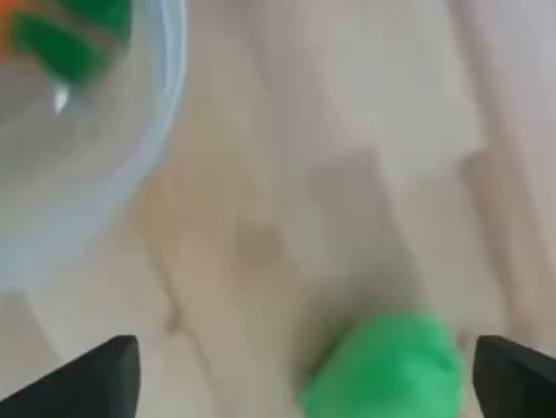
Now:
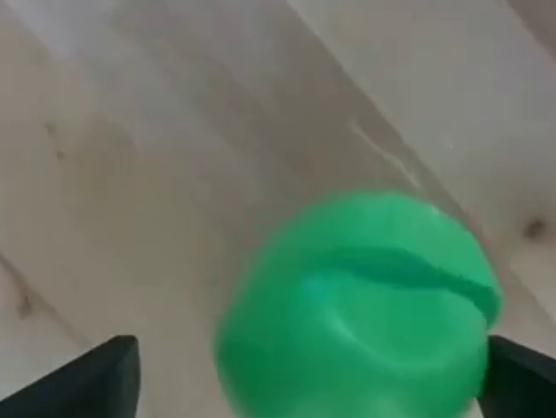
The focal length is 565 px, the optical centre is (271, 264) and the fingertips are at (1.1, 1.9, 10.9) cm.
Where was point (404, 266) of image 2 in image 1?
[446, 361]
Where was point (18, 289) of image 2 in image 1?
[172, 309]
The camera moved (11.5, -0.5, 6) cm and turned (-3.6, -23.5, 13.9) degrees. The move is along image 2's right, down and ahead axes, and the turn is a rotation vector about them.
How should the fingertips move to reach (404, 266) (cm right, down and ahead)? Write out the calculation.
Same point in image 1: (446, 361)
Lens distortion: small
Without the rotation = (446, 361) rotated by (3.6, 23.5, -13.9) degrees = (773, 256)
Shift in x = 773 - 404 = 369 px
Pixels from centre = 773 - 271 = 502 px
Depth = (focal length * move right - pixels from centre * move ahead) / shift = (565 * 11.5 - 502 * 6) / 369 = (6497.5 - 3012) / 369 = 3485.5 / 369 = 9.4 cm
Right of the camera = (x - centre x) * depth / focal length = (404 - 271) * 9.4 / 565 = 2.2 cm
Down from the camera = (y - centre y) * depth / focal length = (266 - 264) * 9.4 / 565 = 0.0 cm
From the fingertips = (right, down, depth) - fingertips = (2.2, 0.0, 9.4) - (1.1, 1.9, 10.9) = (1.1, -1.9, -1.5) cm
Is that point where the fingertips would close? no
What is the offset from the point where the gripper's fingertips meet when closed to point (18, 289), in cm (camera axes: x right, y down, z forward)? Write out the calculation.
Same point in image 1: (172, 309)
Lens distortion: small
Without the rotation = (172, 309) rotated by (3.6, 23.5, -13.9) degrees = (415, 268)
Shift in x = 415 - 18 = 397 px
Pixels from centre = 415 - 271 = 144 px
Depth = (focal length * move right - pixels from centre * move ahead) / shift = (565 * 11.5 - 144 * 6) / 397 = (6497.5 - 864) / 397 = 5633.5 / 397 = 14.2 cm
Right of the camera = (x - centre x) * depth / focal length = (18 - 271) * 14.2 / 565 = -6.4 cm
Down from the camera = (y - centre y) * depth / focal length = (289 - 264) * 14.2 / 565 = 0.6 cm
From the fingertips = (right, down, depth) - fingertips = (-6.4, 0.6, 14.2) - (1.1, 1.9, 10.9) = (-7.5, -1.3, 3.3) cm
Is that point where the fingertips would close? no
